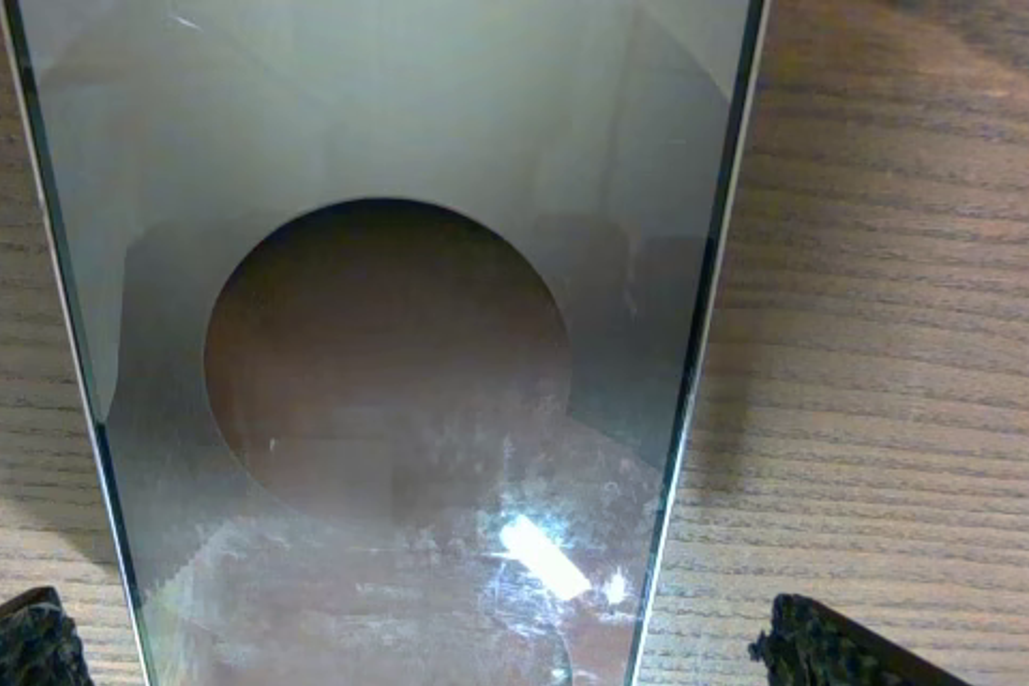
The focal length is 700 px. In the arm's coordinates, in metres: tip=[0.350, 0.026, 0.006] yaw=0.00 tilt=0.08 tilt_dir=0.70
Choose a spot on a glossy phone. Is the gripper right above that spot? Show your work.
Glossy phone: pixel (395, 386)
Where the gripper would land: (429, 583)
Error right in the image ~ -0.005 m
Error up in the image ~ 0.032 m
Image right, in the arm's axes = (cos(yaw), sin(yaw)) = (cos(0.00), sin(0.00)) = (1.000, 0.000)
Image up, in the arm's axes = (-sin(yaw), cos(yaw)) = (0.000, 1.000)
Move = error right * image right + error up * image up = -0.005 * (1.000, 0.000) + 0.032 * (0.000, 1.000) = (-0.005, 0.032) m
New position = tip + move = (0.350, 0.026) + (-0.005, 0.032) = (0.345, 0.058) m
Distance to move = sqrt((-0.005)**2 + 0.032**2) = 0.032 m
Lined up (within 0.02 m)? 0.032 >= 0.02, so no
